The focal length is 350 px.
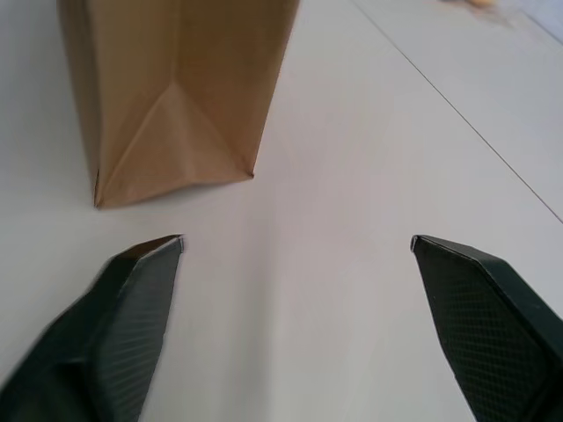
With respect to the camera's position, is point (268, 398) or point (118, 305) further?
point (268, 398)

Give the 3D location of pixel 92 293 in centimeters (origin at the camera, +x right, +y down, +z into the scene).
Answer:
(-3.4, 1.6, 6.4)

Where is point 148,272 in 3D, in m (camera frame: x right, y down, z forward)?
(-0.028, 0.014, 0.075)

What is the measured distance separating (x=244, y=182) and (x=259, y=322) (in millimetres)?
86

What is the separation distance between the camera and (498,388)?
0.212ft

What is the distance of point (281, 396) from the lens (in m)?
0.151

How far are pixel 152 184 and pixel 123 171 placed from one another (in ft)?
0.050

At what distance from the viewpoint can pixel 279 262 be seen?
0.623 feet

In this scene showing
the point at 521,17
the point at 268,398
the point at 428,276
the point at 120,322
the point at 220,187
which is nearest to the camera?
the point at 120,322

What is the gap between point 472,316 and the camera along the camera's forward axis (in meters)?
0.072

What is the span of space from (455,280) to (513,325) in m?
0.019

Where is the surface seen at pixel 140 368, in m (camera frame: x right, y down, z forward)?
(-0.027, 0.032, 0.069)

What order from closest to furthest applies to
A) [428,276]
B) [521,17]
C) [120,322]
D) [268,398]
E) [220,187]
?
[120,322]
[428,276]
[268,398]
[220,187]
[521,17]

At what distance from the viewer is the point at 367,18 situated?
425 millimetres

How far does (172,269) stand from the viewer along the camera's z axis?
9.5 cm

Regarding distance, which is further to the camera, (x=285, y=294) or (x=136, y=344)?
(x=285, y=294)

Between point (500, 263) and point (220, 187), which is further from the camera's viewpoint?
point (220, 187)

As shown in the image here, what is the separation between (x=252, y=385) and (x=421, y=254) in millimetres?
96

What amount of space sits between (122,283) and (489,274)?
0.071m

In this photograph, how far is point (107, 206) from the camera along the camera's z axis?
0.175 m

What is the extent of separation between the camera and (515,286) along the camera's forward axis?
0.065m

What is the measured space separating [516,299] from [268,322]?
0.123m

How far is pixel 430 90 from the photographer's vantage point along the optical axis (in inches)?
14.66
